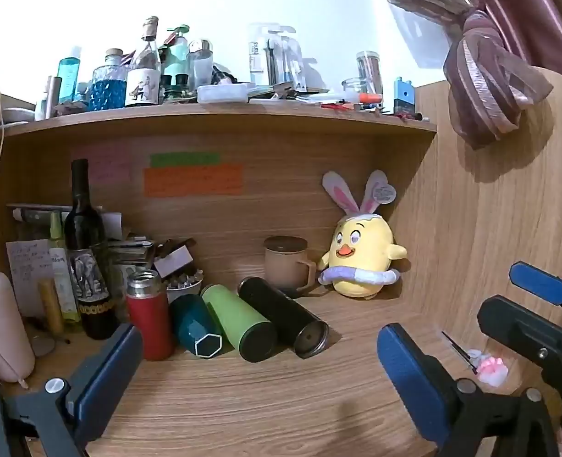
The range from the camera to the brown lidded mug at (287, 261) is 56 cm.
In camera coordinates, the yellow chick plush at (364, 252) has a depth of 54 cm.
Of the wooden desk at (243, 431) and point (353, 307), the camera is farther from point (353, 307).
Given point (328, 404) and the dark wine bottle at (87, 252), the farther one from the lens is the dark wine bottle at (87, 252).
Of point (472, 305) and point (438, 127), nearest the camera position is point (472, 305).
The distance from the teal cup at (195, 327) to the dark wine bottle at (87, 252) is 20 cm.
